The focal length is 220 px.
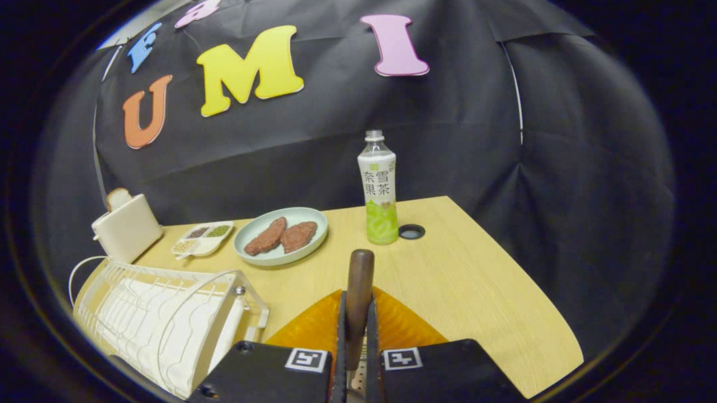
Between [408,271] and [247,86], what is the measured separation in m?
0.69

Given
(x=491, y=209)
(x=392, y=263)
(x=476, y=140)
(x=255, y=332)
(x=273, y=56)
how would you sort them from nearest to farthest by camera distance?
(x=255, y=332)
(x=392, y=263)
(x=273, y=56)
(x=476, y=140)
(x=491, y=209)

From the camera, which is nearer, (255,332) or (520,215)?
(255,332)

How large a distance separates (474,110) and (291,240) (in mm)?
670

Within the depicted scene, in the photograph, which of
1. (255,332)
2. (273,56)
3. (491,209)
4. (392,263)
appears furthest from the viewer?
(491,209)

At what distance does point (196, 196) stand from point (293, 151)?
1.372ft

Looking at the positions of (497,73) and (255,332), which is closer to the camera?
(255,332)

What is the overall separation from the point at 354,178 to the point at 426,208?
0.23 meters

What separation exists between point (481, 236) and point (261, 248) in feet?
1.41

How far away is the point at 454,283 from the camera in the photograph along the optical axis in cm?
26.7

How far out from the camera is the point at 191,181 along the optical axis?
0.59 m

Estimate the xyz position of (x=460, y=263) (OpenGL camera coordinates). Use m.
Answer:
(0.164, -0.113, -0.306)

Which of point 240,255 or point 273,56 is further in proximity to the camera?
point 273,56

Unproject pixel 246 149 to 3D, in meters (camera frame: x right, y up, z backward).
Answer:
(-0.340, 0.183, -0.577)

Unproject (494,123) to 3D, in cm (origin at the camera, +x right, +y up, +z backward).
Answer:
(44.9, 29.9, -56.9)

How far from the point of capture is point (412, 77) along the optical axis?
20.47 inches

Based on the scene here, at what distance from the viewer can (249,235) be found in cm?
44.8

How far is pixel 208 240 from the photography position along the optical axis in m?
0.44

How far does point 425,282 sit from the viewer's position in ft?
0.92

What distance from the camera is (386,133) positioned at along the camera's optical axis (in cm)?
58.9

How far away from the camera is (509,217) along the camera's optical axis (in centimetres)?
70.6

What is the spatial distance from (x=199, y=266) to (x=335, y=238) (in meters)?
0.32

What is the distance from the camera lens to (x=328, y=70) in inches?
19.89
